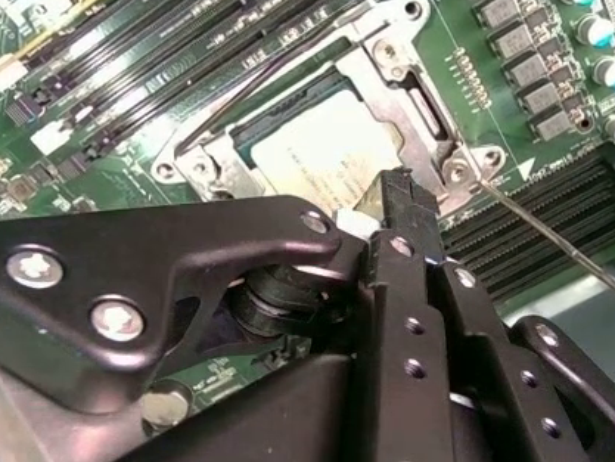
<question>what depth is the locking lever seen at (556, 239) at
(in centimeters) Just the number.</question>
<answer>15.4</answer>
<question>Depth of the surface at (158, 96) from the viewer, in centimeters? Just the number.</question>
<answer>18.4</answer>
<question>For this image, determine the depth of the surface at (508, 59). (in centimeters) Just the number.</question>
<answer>17.7</answer>
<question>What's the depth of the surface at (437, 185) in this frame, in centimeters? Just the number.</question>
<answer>19.1</answer>
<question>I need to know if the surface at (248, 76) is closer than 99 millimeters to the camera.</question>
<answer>No.</answer>
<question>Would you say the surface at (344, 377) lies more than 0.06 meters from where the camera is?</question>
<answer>Yes.</answer>
